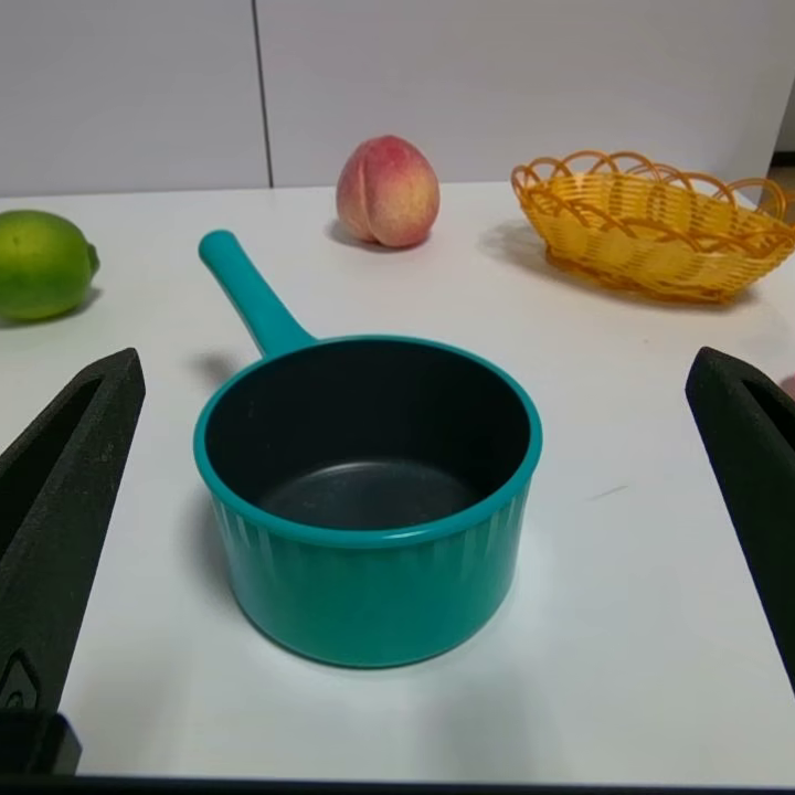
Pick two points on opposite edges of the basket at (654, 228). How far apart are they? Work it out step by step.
Physical size ≈ 15.4 cm
Opposite edges: (517, 200), (788, 255)
Size in the image = √((788 − 517)² + (255 − 200)²) = 277 px
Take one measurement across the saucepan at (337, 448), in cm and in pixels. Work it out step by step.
Physical size ≈ 11.6 cm
Opposite edges: (252, 621), (393, 337)
Size in the image = √((393 − 252)² + (621 − 337)²) = 317 px
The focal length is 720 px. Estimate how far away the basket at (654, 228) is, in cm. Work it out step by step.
Depth = focal length × physical size ÷ size in the image = 720 × 15.4 ÷ 277 = 40.0 cm
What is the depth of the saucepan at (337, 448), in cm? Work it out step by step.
Depth = focal length × physical size ÷ size in the image = 720 × 11.6 ÷ 317 = 26.3 cm
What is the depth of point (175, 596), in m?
0.261
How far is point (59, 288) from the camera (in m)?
0.412
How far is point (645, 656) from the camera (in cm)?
23.5
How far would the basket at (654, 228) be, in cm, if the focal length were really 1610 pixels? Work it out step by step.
Depth = focal length × physical size ÷ size in the image = 1610 × 15.4 ÷ 277 = 89.5 cm
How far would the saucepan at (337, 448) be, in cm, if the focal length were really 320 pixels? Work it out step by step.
Depth = focal length × physical size ÷ size in the image = 320 × 11.6 ÷ 317 = 11.7 cm
